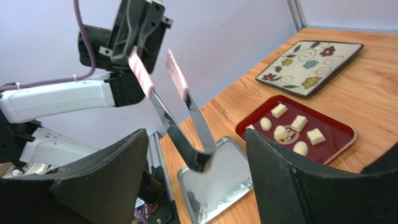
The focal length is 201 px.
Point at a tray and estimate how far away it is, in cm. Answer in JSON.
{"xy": [343, 143], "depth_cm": 38.1}
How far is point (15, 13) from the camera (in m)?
0.55
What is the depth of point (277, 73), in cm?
63.7
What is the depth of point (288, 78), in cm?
59.1
